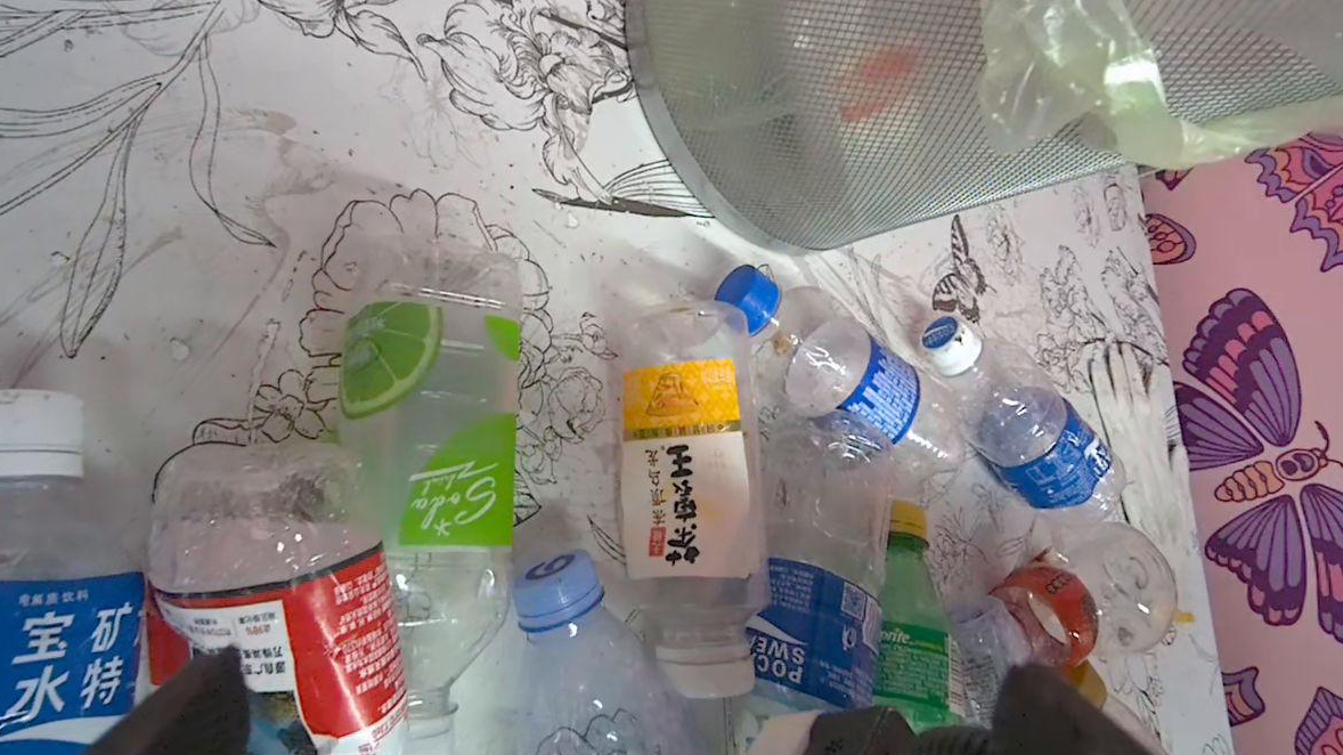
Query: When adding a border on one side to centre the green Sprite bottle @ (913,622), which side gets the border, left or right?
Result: Right
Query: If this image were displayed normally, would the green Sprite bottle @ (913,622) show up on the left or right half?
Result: Right
